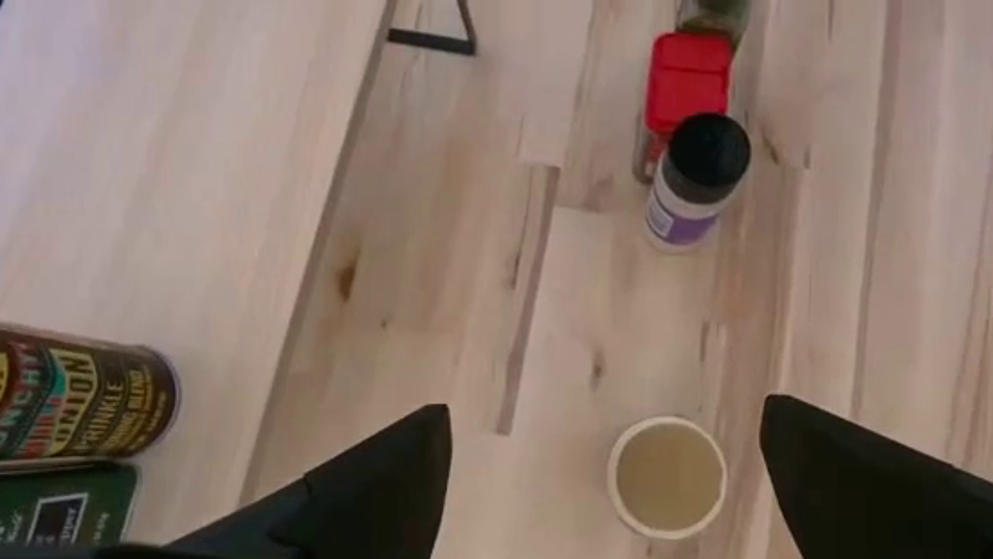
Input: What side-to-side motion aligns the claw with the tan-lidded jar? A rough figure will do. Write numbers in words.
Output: Five centimetres right.
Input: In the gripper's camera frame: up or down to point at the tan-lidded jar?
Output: Down.
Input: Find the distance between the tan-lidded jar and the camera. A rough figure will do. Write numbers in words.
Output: Twenty-eight centimetres.
